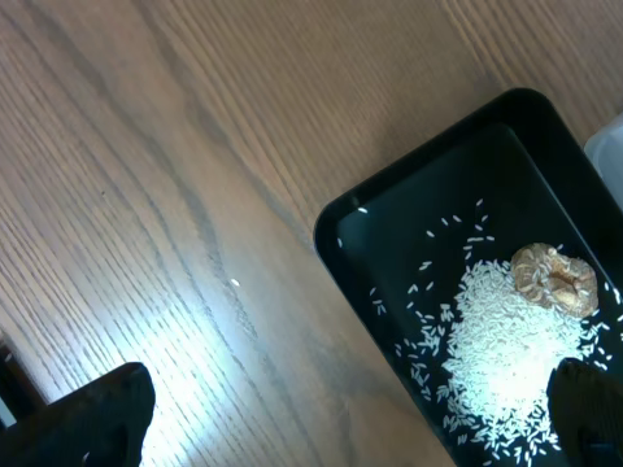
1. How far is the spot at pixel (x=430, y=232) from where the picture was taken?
~0.298 m
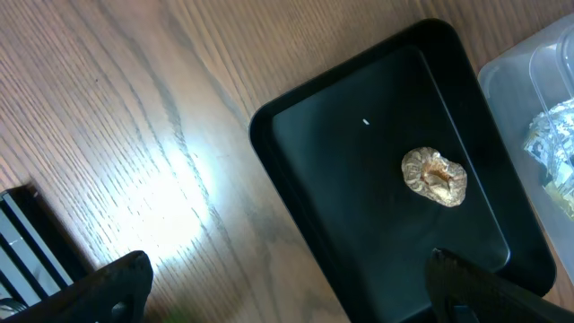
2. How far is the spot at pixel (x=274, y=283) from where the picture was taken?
~0.293 m
